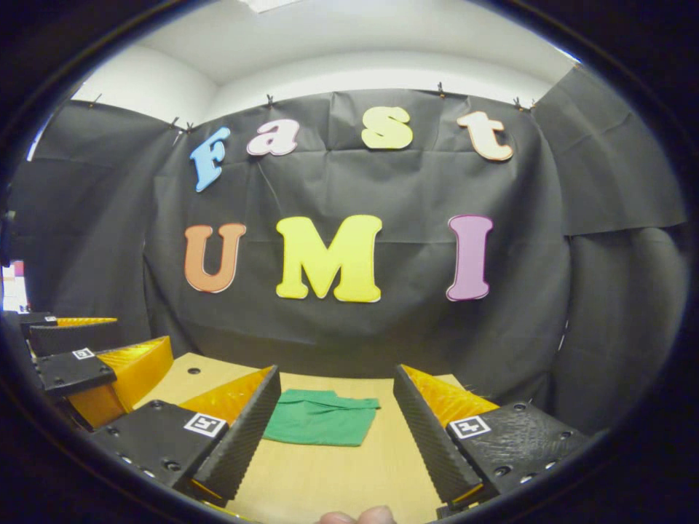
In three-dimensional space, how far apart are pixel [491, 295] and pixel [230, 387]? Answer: Straight line: 81.3 centimetres.
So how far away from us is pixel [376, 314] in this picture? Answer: I'd say 72.6 centimetres.
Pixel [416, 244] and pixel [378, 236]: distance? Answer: roughly 12.5 centimetres
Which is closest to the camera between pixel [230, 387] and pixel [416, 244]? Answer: Pixel [230, 387] sits closer.
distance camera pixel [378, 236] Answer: 74.1 centimetres from the camera.
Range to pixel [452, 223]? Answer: Estimated at 70.7 centimetres.
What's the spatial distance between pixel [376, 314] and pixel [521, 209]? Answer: I'd say 69.4 centimetres.
